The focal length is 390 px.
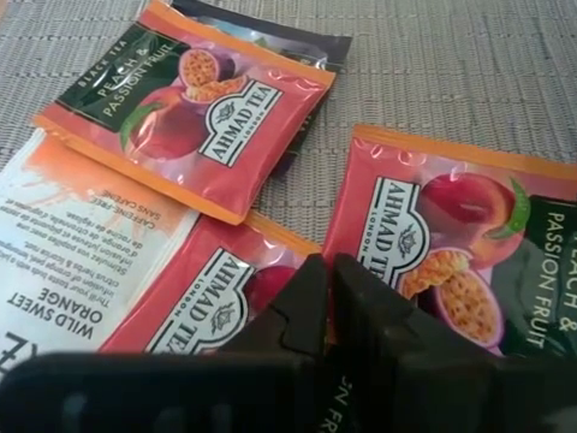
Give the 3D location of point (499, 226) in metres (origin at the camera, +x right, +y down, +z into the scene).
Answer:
(0.062, 0.003, 0.113)

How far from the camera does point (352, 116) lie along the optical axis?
138 millimetres

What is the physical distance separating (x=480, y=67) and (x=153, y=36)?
12.8 centimetres

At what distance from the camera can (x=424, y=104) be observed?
5.52 inches

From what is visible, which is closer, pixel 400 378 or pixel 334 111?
pixel 400 378

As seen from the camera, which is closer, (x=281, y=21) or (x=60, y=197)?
(x=60, y=197)

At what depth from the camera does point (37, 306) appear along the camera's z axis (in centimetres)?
10.7

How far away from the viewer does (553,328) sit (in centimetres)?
10.0

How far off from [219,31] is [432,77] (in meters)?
0.085

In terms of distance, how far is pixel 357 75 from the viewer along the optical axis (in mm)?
147

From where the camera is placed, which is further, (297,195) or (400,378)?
(297,195)

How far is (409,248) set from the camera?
0.112m

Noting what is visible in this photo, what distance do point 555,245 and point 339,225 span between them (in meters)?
0.062

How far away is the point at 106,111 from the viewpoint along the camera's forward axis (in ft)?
0.441

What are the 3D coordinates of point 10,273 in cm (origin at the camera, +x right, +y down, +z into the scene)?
(-7.9, 1.6, 11.1)

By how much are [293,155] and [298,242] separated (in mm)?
31

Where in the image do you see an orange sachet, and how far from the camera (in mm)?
(228,300), 107 mm

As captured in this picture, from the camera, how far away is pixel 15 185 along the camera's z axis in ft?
0.409
